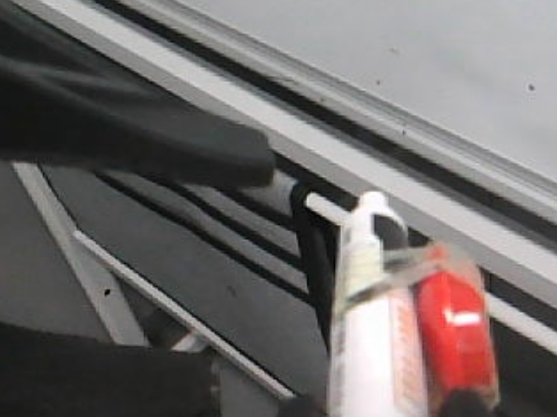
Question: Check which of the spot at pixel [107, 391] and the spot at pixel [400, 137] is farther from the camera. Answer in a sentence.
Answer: The spot at pixel [400, 137] lies farther out.

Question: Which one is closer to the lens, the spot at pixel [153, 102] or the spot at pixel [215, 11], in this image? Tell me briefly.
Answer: the spot at pixel [153, 102]

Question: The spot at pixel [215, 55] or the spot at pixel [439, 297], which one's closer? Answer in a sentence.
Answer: That's the spot at pixel [439, 297].

